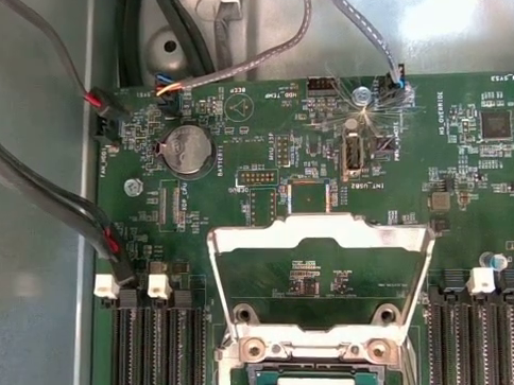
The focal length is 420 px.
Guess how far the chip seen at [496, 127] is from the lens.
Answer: 16.5 centimetres
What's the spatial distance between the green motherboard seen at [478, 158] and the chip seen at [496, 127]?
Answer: 1.4 centimetres
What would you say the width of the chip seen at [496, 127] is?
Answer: 1.1 centimetres
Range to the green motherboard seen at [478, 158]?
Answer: 16.5 centimetres
